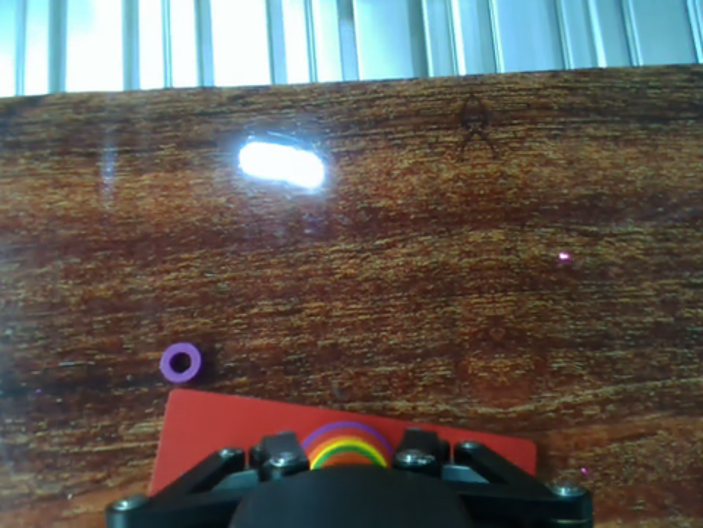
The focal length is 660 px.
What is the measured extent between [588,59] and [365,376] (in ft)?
0.692

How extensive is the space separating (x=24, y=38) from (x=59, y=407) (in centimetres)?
19.3

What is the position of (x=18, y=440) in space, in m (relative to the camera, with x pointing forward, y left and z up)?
(0.312, 0.155, -0.082)

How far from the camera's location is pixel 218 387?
32.0 centimetres

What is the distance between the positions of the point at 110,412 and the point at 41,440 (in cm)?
3.3

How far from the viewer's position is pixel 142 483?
1.019 ft

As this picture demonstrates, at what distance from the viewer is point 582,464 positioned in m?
0.318

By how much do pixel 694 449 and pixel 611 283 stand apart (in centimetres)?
8.8

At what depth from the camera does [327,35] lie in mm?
360

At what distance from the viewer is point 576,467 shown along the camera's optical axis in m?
0.317

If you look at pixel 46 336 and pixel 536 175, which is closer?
pixel 46 336

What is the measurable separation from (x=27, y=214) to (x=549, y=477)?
28.5 cm

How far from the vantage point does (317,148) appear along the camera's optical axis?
344 mm

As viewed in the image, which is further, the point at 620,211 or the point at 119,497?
the point at 620,211

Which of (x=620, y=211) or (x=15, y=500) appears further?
(x=620, y=211)

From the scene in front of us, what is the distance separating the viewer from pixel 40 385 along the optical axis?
0.317 metres

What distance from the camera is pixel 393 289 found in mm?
331

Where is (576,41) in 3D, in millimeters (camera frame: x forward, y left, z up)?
(363, -124, 122)

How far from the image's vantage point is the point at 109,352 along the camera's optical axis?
321mm

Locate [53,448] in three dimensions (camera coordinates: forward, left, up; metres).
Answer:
(0.312, 0.138, -0.085)

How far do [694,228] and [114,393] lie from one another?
0.302m
